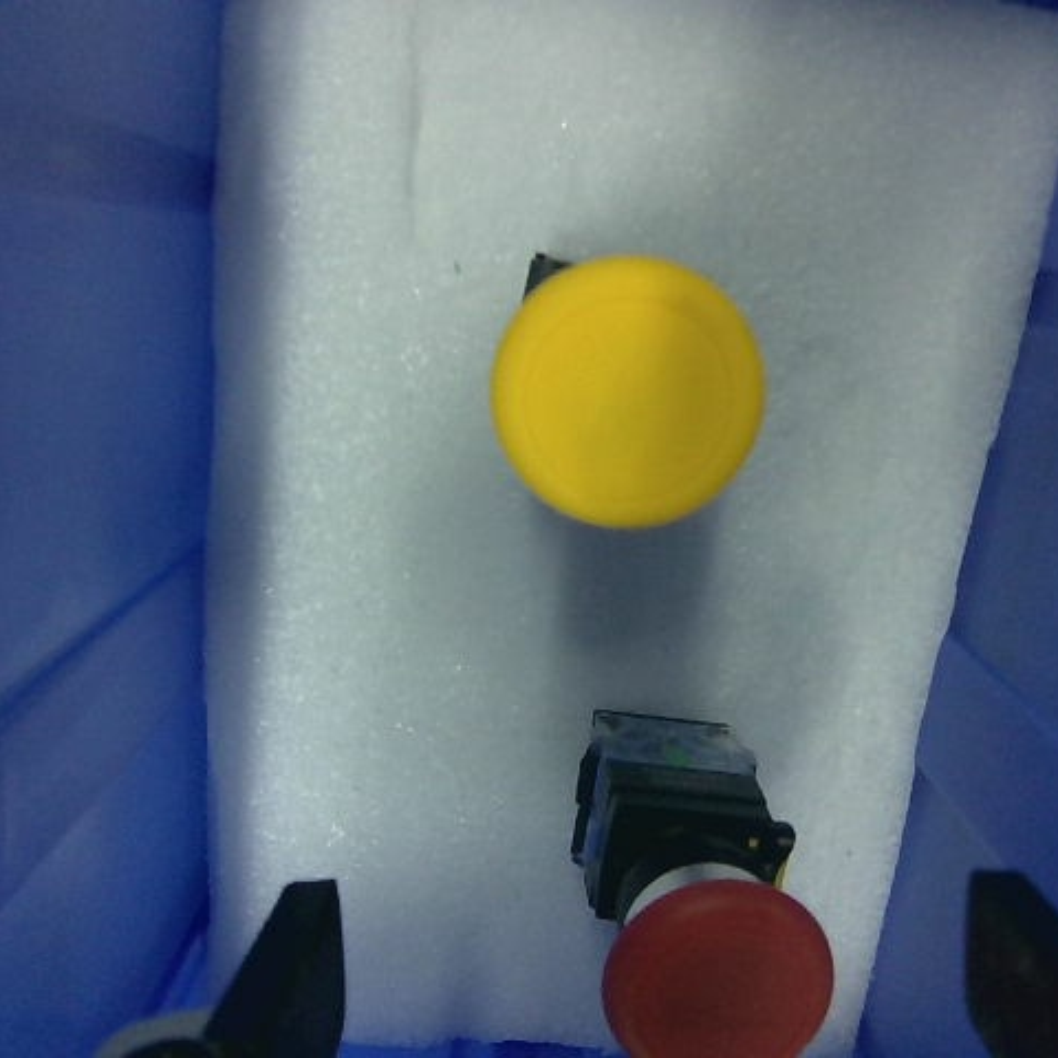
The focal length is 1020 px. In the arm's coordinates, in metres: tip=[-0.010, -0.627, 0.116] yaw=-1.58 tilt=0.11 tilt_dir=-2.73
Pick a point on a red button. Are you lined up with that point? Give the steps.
Red button: pixel (724, 968)
Spot straight below the gripper: (620, 782)
Offset right in the picture ≈ 0.013 m
Offset up in the picture ≈ -0.015 m
Picture right, in the arm's axes = (cos(yaw), sin(yaw)) = (cos(-1.58), sin(-1.58)) = (-0.009, -1.000)
Picture up, in the arm's axes = (-sin(yaw), cos(yaw)) = (1.000, -0.009)
Move = offset right × picture right + offset up × picture up = 0.013 × (-0.009, -1.000) + (-0.015) × (1.000, -0.009) = (-0.015, -0.013) m
Target = tip + move = (-0.010, -0.627) + (-0.015, -0.013) = (-0.025, -0.640) m
Length of the move = √((-0.015)² + (-0.013)²) = 0.01985 m
Lined up (within 0.02 m)? 0.01985 < 0.02, so yes
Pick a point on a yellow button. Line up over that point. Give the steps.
Yellow button: pixel (627, 380)
Spot straight below the gripper: (620, 782)
Offset right in the picture ≈ -0.003 m
Offset up in the picture ≈ 0.081 m
Picture right, in the arm's axes = (cos(yaw), sin(yaw)) = (cos(-1.58), sin(-1.58)) = (-0.009, -1.000)
Picture up, in the arm's axes = (-sin(yaw), cos(yaw)) = (1.000, -0.009)
Move = offset right × picture right + offset up × picture up = -0.003 × (-0.009, -1.000) + 0.081 × (1.000, -0.009) = (0.081, 0.002) m
Target = tip + move = (-0.010, -0.627) + (0.081, 0.002) = (0.071, -0.625) m
Length of the move = √(0.081² + 0.002²) = 0.081 m
Lined up before moving (within 0.02 m)? 0.081 ≥ 0.02, so no
